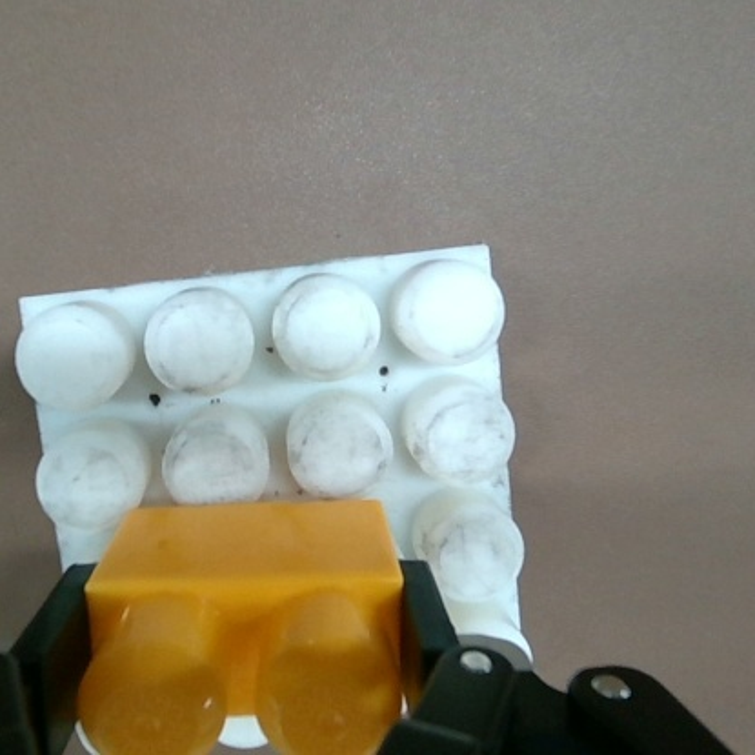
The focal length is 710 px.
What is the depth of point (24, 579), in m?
0.20
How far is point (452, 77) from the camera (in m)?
0.19
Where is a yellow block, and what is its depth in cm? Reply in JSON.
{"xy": [239, 608], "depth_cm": 13.6}
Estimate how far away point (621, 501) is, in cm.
20.8
